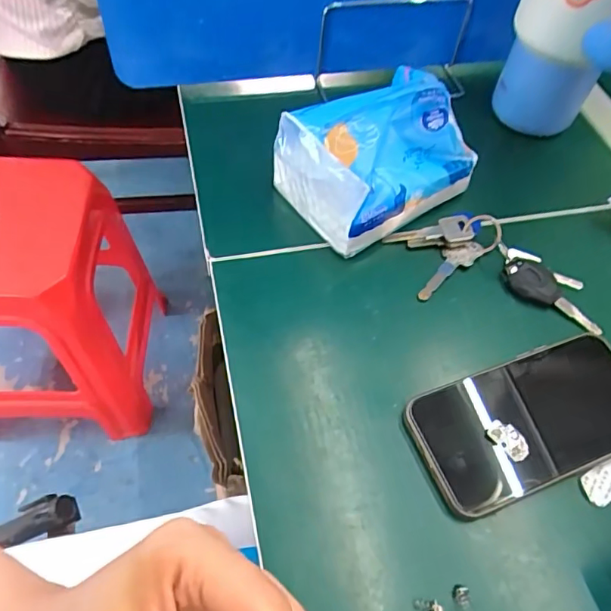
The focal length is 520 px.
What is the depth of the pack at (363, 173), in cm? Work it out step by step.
Endpoints: (275, 190), (452, 108)
True span: about 15.1 cm
Apparent span = sqrt((452 - 275)^2 + (190 - 108)^2) = 195 px
Depth = focal length * true span / apparent span = 520 * 15.1 / 195 = 40.3 cm
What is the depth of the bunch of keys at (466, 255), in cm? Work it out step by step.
Endpoints: (382, 242), (579, 280)
True span: about 15.3 cm
Apparent span = sqrt((579 - 382)^2 + (280 - 242)^2) = 201 px
Depth = focal length * true span / apparent span = 520 * 15.3 / 201 = 39.6 cm
